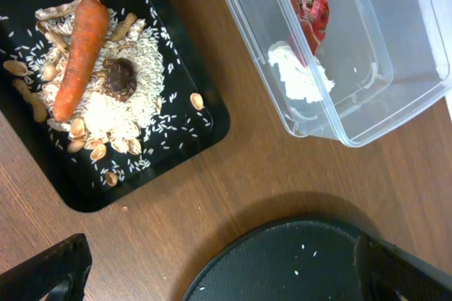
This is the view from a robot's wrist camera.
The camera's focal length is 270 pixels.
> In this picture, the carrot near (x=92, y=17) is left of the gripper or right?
Left, that's it.
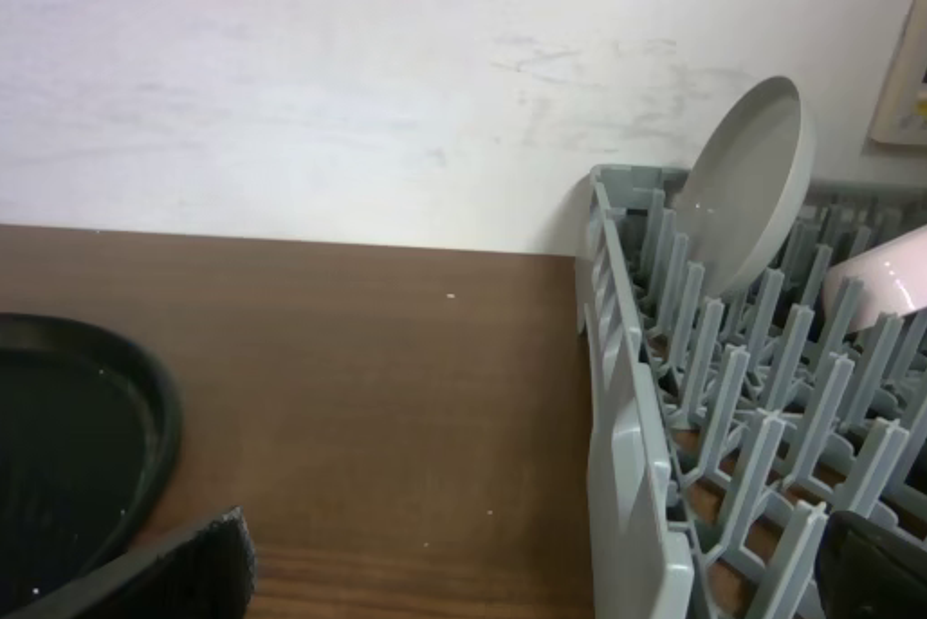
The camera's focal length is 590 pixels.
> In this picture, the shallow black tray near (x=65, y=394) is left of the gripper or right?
Left, that's it.
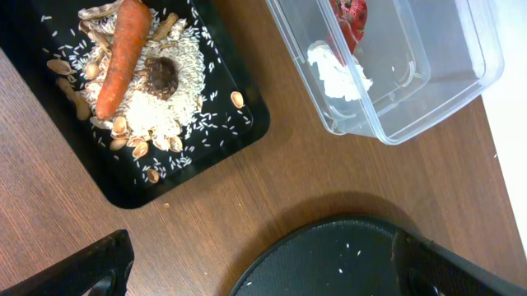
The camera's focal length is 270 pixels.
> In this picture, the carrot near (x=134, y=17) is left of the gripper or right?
Left, that's it.
